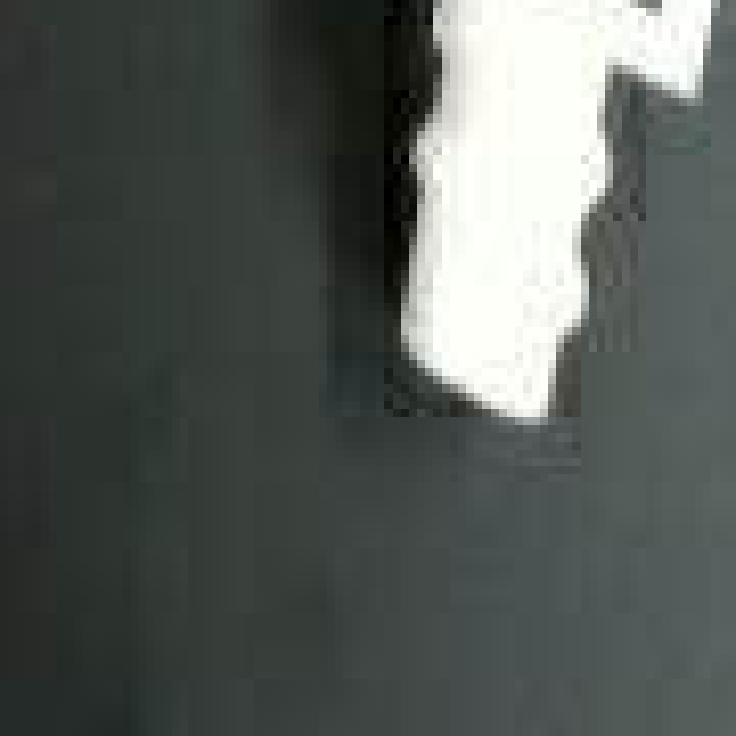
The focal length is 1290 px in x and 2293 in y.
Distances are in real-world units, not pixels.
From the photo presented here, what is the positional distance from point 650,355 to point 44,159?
0.288 feet

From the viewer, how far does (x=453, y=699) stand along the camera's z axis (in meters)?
0.19

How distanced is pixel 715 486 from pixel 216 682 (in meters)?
0.07

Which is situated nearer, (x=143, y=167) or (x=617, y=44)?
(x=617, y=44)

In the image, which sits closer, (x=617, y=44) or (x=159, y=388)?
(x=617, y=44)

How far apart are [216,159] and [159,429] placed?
2.3cm

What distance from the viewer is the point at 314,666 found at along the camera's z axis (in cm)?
18.5

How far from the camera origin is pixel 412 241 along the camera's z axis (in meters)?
0.18

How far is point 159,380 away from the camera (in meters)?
0.18

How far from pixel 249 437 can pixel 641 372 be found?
0.06 m

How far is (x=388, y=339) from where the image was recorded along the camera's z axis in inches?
7.31

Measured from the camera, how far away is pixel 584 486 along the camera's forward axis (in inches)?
7.53

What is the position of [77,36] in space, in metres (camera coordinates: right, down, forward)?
(-0.040, -0.026, 0.177)

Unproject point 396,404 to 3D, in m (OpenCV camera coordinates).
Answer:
(0.004, 0.003, 0.186)

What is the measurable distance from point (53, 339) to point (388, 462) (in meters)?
0.05

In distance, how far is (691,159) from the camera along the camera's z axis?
0.634ft

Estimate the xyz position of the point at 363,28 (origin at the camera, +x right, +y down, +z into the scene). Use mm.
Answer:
(-1, -27, 184)

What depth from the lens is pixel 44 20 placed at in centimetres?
17.6

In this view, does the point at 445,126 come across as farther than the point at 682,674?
No

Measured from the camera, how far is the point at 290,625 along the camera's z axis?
0.604ft

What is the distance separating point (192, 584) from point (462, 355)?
43 millimetres
